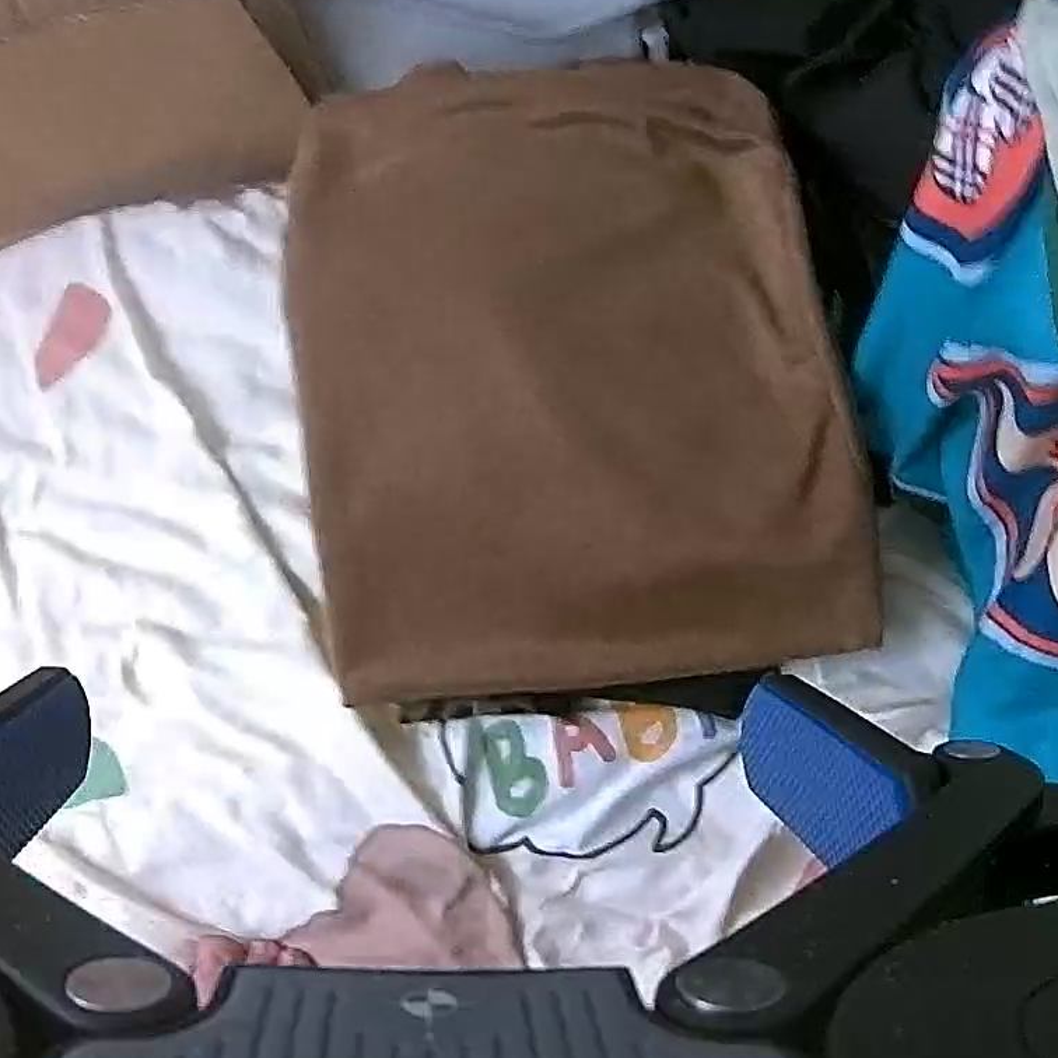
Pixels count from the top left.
Prompt: Quick one: depth of the bedsheet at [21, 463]?
Response: Its depth is about 642 mm.

Prompt: teleop here, will the brown garment at [588, 463] fit between the pads at 200 mm open?
Response: No

Prompt: the depth at the brown garment at [588, 463]?
Response: Its depth is about 480 mm.

Prompt: Distance from the brown garment at [588, 463] to the bedsheet at [21, 463]?
Response: Roughly 380 mm.

